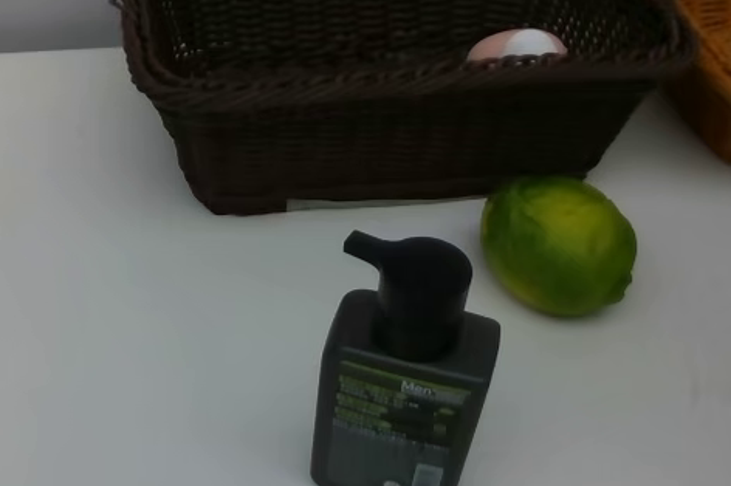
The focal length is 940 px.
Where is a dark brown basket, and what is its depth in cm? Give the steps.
Position in the image: (391, 112)
Opposite edges: (140, 92), (649, 92)
Span in pixels = 649 - 140 = 509 px
True span ≈ 26.2 cm
Depth = focal length × true span / span in pixels = 940 × 26.2 / 509 = 48.4 cm
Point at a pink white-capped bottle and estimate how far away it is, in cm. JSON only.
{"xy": [518, 45], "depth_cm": 51.0}
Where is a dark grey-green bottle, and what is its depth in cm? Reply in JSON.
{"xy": [406, 387], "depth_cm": 35.2}
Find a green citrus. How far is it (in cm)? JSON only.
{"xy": [558, 248], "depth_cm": 46.1}
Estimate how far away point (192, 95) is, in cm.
45.0
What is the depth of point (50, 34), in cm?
65.6
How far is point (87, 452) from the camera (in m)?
0.434
